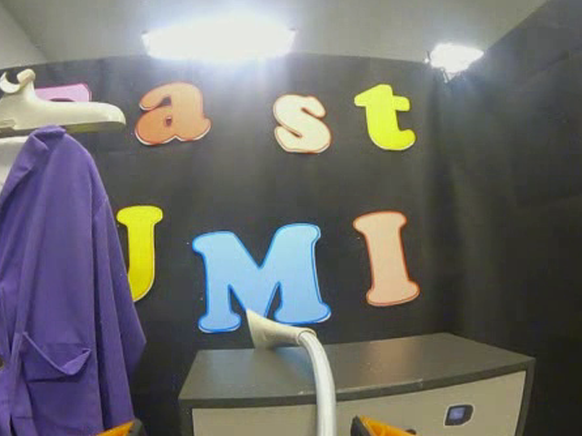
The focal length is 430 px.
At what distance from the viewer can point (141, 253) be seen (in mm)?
1121

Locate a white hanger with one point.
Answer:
(25, 114)

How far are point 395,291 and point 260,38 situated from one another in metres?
2.560

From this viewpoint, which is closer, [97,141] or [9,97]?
[9,97]

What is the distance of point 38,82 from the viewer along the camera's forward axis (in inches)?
47.03

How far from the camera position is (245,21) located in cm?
291.5

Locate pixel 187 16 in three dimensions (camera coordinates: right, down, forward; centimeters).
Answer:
(-72.1, -174.1, 280.3)

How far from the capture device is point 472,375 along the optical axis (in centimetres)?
50.3

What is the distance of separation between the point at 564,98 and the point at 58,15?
10.706ft

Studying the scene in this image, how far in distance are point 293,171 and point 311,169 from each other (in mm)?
52

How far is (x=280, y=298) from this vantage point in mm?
1087

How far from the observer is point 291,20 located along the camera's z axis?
9.541 feet

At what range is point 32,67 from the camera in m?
1.211

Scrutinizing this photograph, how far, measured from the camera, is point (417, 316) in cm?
107.9

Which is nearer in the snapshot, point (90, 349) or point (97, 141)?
point (90, 349)

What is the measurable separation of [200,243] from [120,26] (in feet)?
8.817

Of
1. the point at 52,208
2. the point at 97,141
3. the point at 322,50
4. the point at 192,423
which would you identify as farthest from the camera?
the point at 322,50

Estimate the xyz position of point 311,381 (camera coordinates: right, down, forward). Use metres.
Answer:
(0.033, 0.256, 0.547)

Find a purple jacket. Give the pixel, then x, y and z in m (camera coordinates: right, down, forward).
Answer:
(12,306), at (-0.369, 0.131, 0.474)
